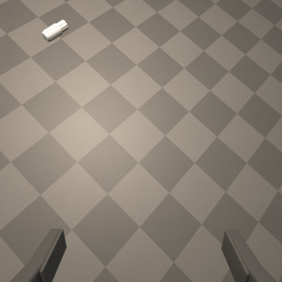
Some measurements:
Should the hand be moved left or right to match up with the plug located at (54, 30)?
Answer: Confirmed: left.
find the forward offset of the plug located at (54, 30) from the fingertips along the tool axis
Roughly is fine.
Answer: 0.27 m from the fingertips.
